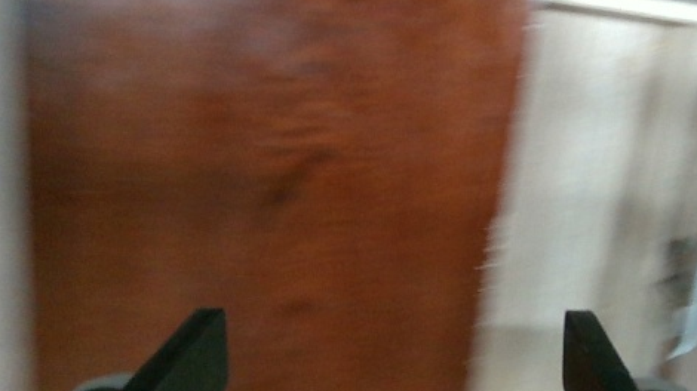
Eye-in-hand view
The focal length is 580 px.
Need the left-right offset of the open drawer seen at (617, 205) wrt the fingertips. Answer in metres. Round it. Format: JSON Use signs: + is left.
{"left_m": -0.16}
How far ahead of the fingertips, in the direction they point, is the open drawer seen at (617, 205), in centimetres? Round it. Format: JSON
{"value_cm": 28}
